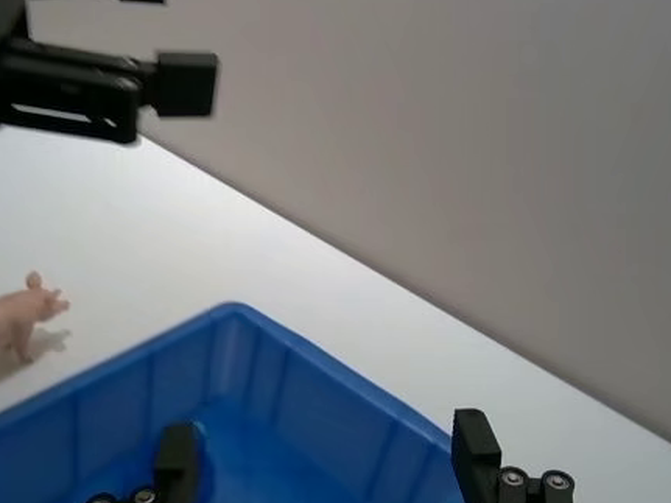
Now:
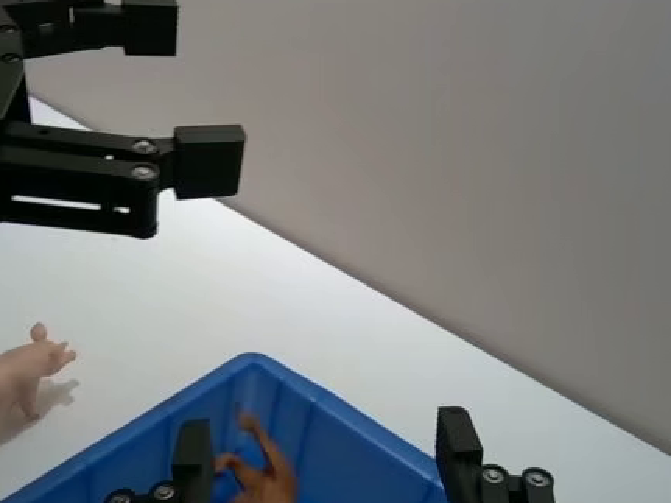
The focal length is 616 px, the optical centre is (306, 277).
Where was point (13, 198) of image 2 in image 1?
[13, 106]
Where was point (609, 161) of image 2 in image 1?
[583, 135]
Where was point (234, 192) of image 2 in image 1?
[207, 115]
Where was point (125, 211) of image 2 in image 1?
[112, 124]
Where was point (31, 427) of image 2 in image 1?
[25, 370]
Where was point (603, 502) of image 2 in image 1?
[565, 458]
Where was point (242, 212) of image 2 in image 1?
[228, 183]
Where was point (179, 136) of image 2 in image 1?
[161, 60]
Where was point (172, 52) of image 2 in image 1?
[160, 0]
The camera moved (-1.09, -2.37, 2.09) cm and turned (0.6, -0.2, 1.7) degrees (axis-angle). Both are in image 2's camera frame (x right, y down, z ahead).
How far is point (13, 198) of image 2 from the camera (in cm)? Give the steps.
Same point in image 1: (13, 106)
Lens distortion: small
Corrected for the turn = (13, 106) rotated by (-0.6, 0.2, -1.7) degrees = (12, 122)
Parallax in y = 122 − 198 = -76 px
Pixels from centre = 122 − 277 = -155 px
Depth = (focal length × move down − pixels from centre × move ahead) / parallax = (616 × (-2.37) − (-155) × 2.09) / (-76) = (-1459.92 − (-323.95)) / (-76) = -1135.97 / (-76) = 14.9 cm
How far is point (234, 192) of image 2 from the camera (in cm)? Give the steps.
Same point in image 1: (207, 115)
Lens distortion: small
Corrected for the turn = (207, 115) rotated by (-0.6, 0.2, -1.7) degrees = (205, 125)
Parallax in y = 125 − 192 = -67 px
Pixels from centre = 125 − 277 = -152 px
Depth = (focal length × move down − pixels from centre × move ahead) / parallax = (616 × (-2.37) − (-152) × 2.09) / (-67) = (-1459.92 − (-317.68)) / (-67) = -1142.24 / (-67) = 17.0 cm
